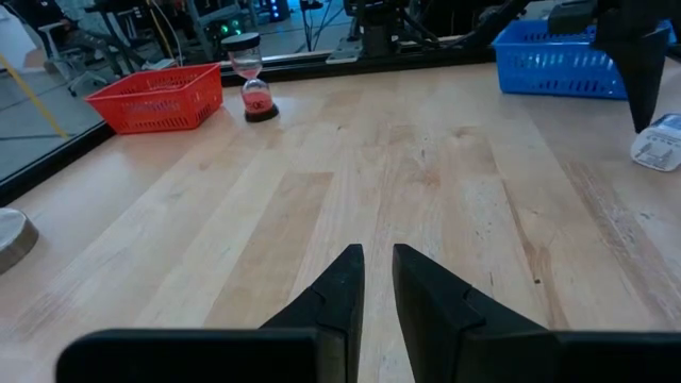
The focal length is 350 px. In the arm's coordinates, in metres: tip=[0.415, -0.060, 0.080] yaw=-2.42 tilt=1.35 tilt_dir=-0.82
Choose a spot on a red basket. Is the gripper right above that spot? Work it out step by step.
Red basket: at (164, 100)
Where the gripper would land: below the image
Error right in the image ≈ -0.244 m
Error up in the image ≈ 0.345 m
Image right, in the arm's axes = (cos(yaw), sin(yaw)) = (cos(-2.42), sin(-2.42)) = (-0.751, -0.661)
Image up, in the arm's axes = (-sin(yaw), cos(yaw)) = (0.661, -0.751)
Move = error right × image right + error up × image up = -0.244 × (-0.751, -0.661) + 0.345 × (0.661, -0.751) = (0.411, -0.098) m
New position = tip + move = (0.415, -0.060) + (0.411, -0.098) = (0.826, -0.158) m
Length of the move = √(0.411² + (-0.098)²) = 0.423 m
Lined up (within 0.02 m)? 0.423 ≥ 0.02, so no
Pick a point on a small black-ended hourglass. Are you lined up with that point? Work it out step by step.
Small black-ended hourglass: at (242, 44)
Where the gripper would land: below the image
Error right in the image ≈ -0.127 m
Error up in the image ≈ 0.343 m
Image right, in the arm's axes = (cos(yaw), sin(yaw)) = (cos(-2.42), sin(-2.42)) = (-0.751, -0.661)
Image up, in the arm's axes = (-sin(yaw), cos(yaw)) = (0.661, -0.751)
Move = error right × image right + error up × image up = -0.127 × (-0.751, -0.661) + 0.343 × (0.661, -0.751) = (0.322, -0.174) m
New position = tip + move = (0.415, -0.060) + (0.322, -0.174) = (0.737, -0.234) m
Length of the move = √(0.322² + (-0.174)²) = 0.366 m
Lined up (within 0.02 m)? 0.366 ≥ 0.02, so no
